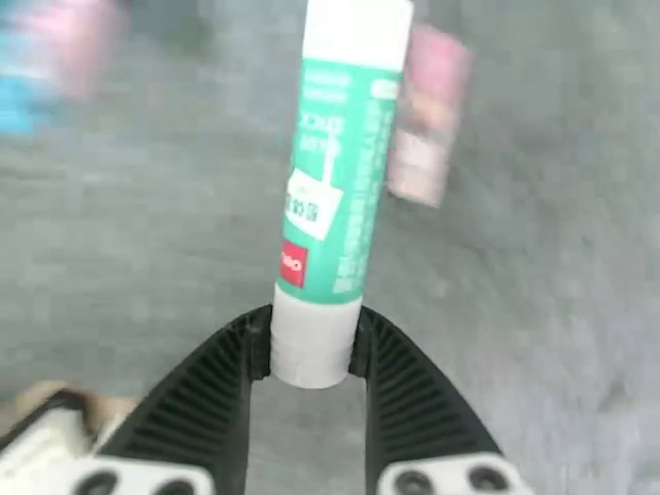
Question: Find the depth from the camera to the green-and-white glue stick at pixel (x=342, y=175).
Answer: around 3.9 inches

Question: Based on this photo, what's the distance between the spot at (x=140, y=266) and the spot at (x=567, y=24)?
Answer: around 7.9 inches

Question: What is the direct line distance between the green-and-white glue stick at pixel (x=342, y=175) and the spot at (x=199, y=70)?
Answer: around 4.2 inches

